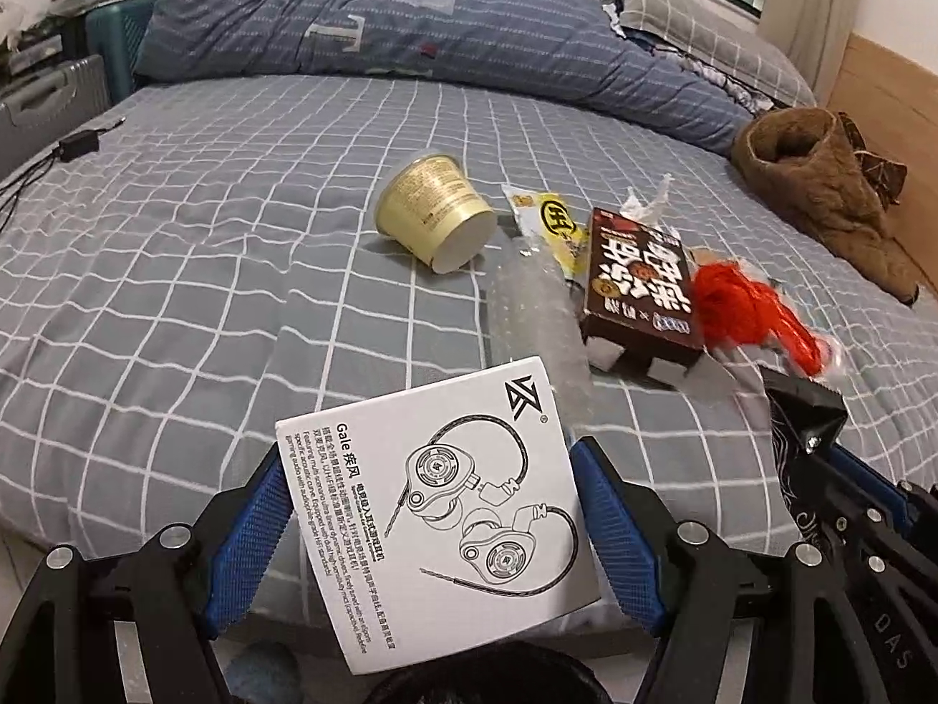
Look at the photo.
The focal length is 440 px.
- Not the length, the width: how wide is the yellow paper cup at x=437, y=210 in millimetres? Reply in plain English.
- I'd say 70 mm.
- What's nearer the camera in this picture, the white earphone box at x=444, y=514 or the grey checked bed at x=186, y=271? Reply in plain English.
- That's the white earphone box.
